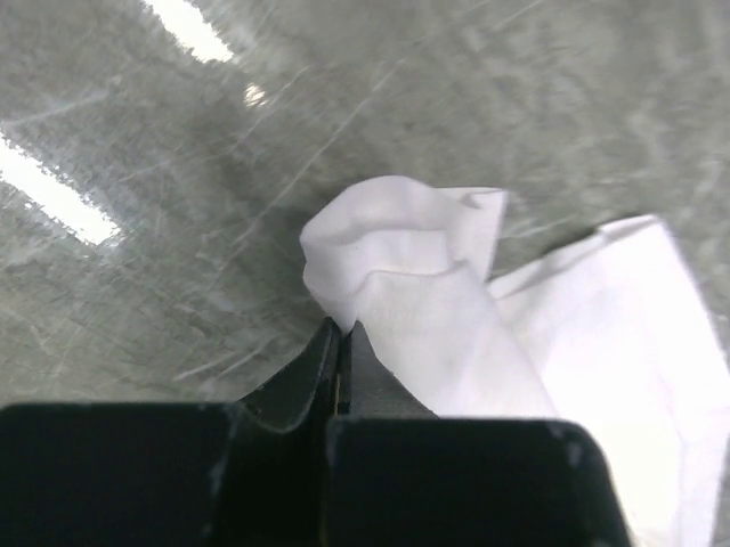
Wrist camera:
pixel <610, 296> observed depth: 23 cm
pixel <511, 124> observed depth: 18 cm
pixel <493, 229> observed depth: 19 cm
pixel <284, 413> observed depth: 7 cm
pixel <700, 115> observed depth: 21 cm
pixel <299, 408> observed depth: 8 cm
